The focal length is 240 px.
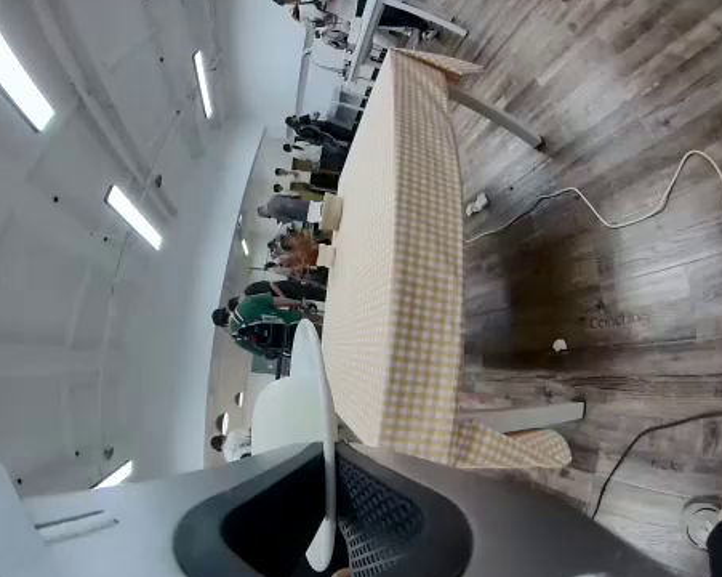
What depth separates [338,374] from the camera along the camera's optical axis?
728 millimetres

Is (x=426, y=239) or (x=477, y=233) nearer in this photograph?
(x=426, y=239)

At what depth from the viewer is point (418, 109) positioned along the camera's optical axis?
0.587 metres

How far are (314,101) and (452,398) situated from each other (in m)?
6.036

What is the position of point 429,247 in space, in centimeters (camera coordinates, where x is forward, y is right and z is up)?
(47.3, 13.5, 8.1)

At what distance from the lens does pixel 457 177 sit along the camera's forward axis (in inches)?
21.44

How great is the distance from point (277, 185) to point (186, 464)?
5738 mm

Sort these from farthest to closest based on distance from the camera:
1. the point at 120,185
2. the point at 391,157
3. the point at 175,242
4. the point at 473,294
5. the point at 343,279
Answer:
the point at 175,242, the point at 120,185, the point at 473,294, the point at 343,279, the point at 391,157

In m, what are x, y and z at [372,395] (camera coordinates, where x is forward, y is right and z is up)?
(0.434, 0.024, -0.202)

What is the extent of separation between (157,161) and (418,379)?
429.6cm

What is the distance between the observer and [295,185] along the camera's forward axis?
511.7 centimetres

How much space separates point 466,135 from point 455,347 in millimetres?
1632

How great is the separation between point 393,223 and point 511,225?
2.940 feet

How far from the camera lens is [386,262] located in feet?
1.575

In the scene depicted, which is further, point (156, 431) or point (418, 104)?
point (156, 431)

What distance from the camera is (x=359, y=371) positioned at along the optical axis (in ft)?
1.748

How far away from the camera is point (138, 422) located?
8.499ft

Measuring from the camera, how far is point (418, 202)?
1.629 ft

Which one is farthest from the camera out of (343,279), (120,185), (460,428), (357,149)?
(120,185)

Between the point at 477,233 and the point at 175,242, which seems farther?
the point at 175,242

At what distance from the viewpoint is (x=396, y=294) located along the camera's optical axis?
43.4 centimetres

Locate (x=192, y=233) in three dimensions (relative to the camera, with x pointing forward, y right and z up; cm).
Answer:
(381.5, -303.9, 109.6)

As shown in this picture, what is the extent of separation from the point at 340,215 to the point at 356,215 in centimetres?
33.4
